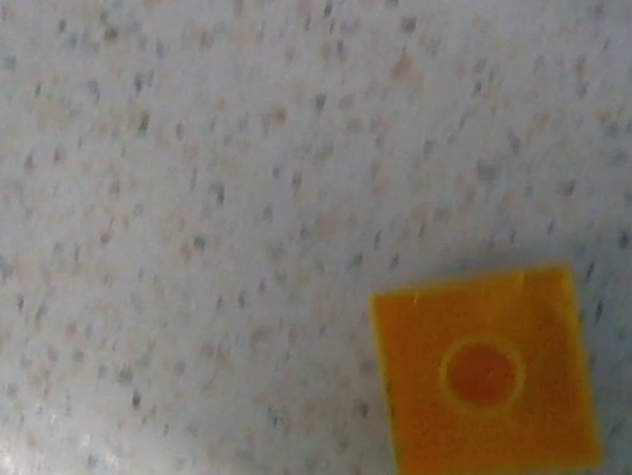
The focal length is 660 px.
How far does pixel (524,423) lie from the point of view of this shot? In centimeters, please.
10.0 cm from the camera.

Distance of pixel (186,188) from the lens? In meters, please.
Roughly 0.136 m from the viewpoint.

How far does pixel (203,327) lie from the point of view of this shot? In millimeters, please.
Depth: 133 mm.

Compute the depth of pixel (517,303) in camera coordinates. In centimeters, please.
I'd estimate 10.2 cm.

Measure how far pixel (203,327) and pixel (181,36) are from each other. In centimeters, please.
Around 6.0 cm, point to point.

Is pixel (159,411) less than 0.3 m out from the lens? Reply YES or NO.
YES

